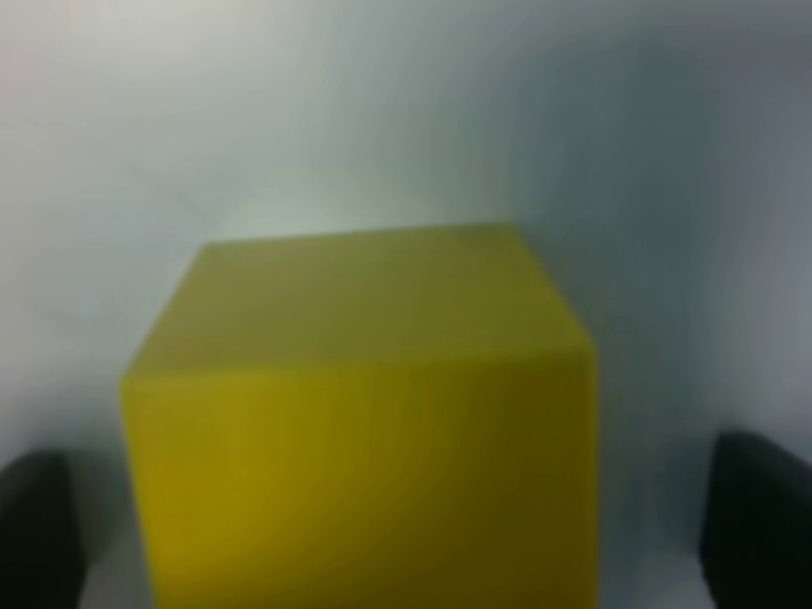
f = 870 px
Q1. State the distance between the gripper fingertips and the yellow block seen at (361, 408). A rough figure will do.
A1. Approximately 4 centimetres.

